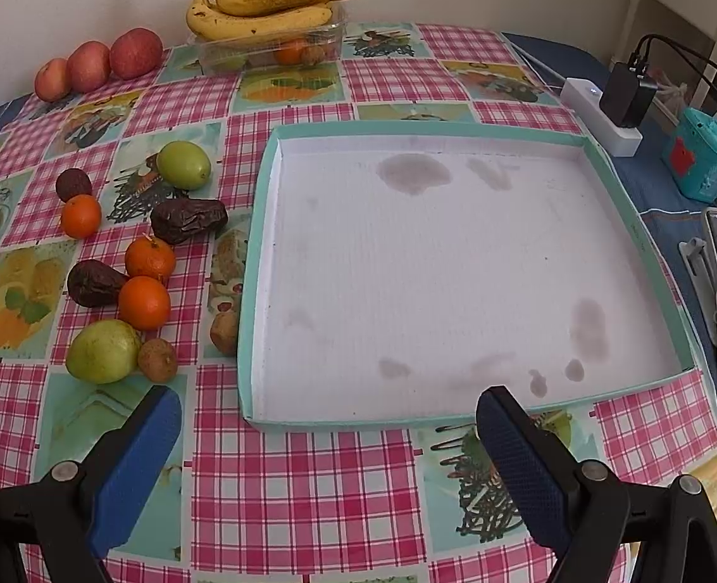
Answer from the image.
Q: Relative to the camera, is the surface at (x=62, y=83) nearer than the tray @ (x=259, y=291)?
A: no
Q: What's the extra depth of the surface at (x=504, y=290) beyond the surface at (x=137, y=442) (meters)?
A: 0.166m
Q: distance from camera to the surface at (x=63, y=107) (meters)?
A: 0.379m
